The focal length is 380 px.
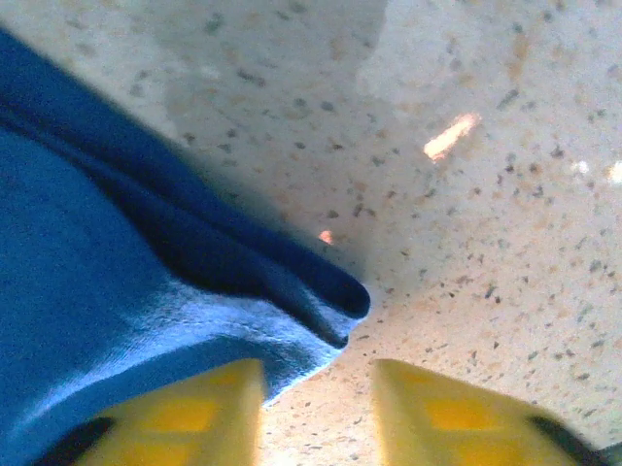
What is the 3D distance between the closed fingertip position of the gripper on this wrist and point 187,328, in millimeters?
35

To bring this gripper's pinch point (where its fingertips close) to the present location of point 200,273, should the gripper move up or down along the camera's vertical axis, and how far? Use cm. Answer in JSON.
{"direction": "up", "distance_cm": 2.6}

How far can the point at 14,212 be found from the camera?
76 millimetres

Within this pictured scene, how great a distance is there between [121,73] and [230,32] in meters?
0.02

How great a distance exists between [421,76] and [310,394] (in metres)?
0.10

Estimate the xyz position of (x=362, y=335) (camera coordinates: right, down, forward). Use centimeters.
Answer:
(1.4, 2.8, 10.7)

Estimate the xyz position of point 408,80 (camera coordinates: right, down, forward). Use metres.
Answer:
(0.018, -0.029, 0.071)

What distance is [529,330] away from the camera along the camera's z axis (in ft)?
0.36

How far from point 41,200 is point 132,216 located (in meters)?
0.02

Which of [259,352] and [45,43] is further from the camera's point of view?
[259,352]

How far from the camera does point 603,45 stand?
6.9cm

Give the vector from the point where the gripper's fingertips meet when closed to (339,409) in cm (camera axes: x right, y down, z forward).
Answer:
(0.8, 2.3, 3.3)

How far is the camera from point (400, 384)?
7.4 centimetres

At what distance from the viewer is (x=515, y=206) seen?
0.284 feet

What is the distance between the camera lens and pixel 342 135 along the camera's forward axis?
0.249ft

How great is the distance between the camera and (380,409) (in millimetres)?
81

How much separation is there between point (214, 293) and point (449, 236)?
2.23 inches

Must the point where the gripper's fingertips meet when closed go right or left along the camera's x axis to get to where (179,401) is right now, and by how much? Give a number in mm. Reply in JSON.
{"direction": "left", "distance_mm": 26}

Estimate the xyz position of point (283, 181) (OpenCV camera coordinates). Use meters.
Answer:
(-0.006, -0.012, 0.081)

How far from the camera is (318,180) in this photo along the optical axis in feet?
0.27

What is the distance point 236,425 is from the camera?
0.06 meters

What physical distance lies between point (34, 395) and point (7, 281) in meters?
0.04

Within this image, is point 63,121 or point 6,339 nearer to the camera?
point 63,121

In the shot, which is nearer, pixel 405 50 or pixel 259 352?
pixel 405 50

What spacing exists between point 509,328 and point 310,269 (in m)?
0.06
